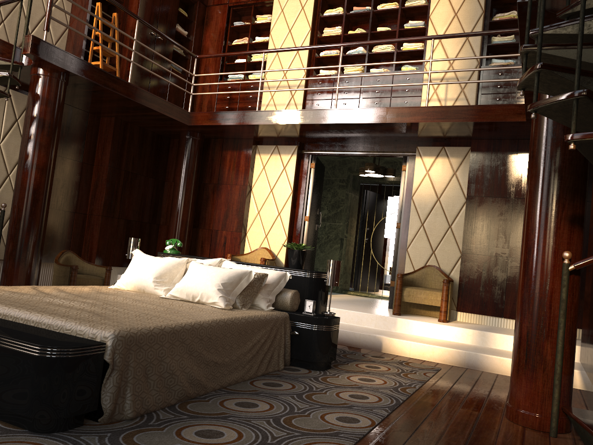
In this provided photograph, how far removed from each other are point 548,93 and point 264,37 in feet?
17.6

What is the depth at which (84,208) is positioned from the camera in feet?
20.5

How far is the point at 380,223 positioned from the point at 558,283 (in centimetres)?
518

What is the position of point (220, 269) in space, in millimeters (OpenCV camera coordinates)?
(-497, 308, 3353)

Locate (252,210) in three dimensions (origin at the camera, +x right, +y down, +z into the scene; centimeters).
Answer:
(-57, -15, 664)

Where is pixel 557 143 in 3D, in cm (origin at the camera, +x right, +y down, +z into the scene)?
(141, -43, 277)

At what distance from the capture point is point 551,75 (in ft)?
7.13

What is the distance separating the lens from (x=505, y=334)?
4.55m

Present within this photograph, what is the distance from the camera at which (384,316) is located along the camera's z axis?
5017 millimetres

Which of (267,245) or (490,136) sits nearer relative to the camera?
(490,136)

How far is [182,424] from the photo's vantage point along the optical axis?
2146mm

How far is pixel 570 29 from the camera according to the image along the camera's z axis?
2.42 meters

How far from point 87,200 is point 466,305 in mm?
4570

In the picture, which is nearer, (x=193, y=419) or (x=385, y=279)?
(x=193, y=419)

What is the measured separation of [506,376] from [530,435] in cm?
159

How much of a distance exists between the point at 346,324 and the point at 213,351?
266cm

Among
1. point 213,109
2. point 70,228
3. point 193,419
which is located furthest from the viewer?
point 213,109

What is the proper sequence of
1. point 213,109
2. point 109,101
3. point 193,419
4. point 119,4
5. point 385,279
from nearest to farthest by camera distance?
1. point 193,419
2. point 119,4
3. point 109,101
4. point 213,109
5. point 385,279

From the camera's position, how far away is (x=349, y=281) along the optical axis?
799cm

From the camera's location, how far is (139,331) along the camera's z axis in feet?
7.19

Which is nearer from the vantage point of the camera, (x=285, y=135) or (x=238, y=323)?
(x=238, y=323)

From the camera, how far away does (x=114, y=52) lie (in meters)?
5.22

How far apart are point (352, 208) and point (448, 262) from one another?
269cm
